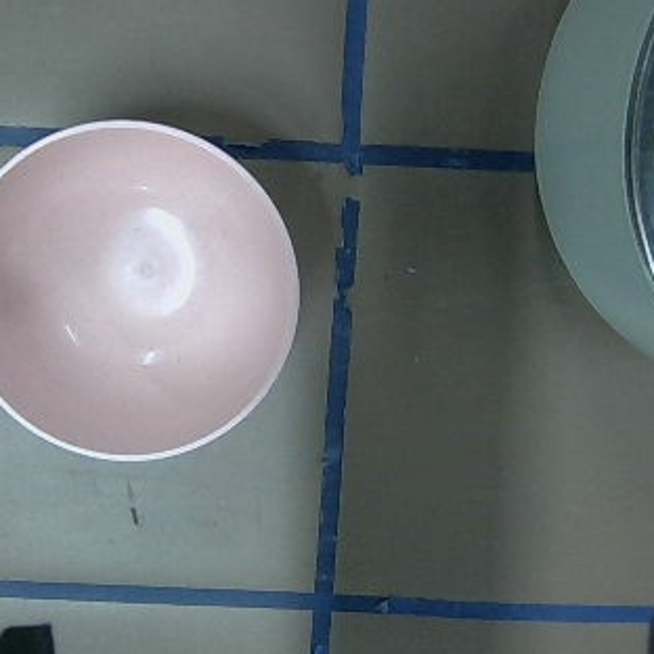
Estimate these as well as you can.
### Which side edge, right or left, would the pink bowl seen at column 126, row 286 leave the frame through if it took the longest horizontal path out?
right

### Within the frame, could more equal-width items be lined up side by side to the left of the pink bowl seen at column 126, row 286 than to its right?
no

